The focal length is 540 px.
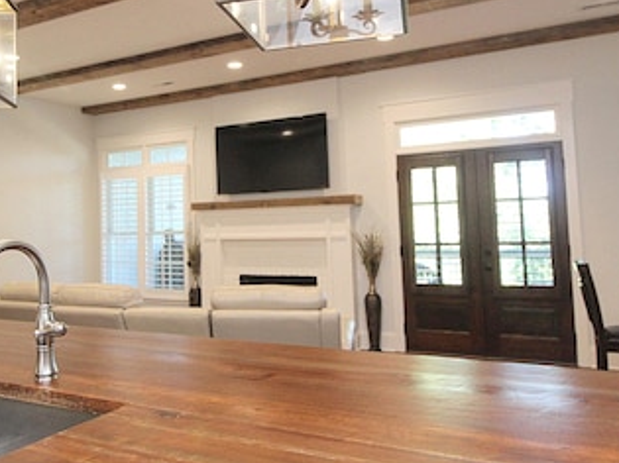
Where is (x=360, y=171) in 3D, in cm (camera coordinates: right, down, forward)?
(53, -68, 604)

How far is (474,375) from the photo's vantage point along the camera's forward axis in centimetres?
147

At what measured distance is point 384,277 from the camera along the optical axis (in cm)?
593

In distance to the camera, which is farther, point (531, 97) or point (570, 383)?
point (531, 97)

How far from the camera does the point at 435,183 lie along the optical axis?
5718 millimetres

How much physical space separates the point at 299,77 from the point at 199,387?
17.1 feet

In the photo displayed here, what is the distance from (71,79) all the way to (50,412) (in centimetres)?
503

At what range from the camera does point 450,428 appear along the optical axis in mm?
1077

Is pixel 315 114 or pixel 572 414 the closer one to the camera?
pixel 572 414

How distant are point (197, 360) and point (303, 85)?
502 centimetres

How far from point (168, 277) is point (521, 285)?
13.5 feet

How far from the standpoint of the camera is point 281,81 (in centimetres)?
617

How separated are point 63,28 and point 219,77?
82.6 inches

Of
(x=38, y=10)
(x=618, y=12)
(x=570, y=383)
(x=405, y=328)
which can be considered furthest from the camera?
(x=405, y=328)

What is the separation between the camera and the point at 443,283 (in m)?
5.72

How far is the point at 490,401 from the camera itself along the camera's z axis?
1.26 metres

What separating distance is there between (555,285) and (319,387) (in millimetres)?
4553

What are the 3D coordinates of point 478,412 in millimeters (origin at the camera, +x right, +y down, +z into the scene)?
(330, 361, 1177)

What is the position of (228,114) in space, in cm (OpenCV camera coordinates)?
(-102, -146, 653)

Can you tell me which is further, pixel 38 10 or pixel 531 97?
pixel 531 97

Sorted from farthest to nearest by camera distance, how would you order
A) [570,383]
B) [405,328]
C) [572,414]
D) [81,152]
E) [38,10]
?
[81,152] → [405,328] → [38,10] → [570,383] → [572,414]

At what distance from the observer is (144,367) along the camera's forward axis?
4.87 feet

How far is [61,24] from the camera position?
4131 millimetres
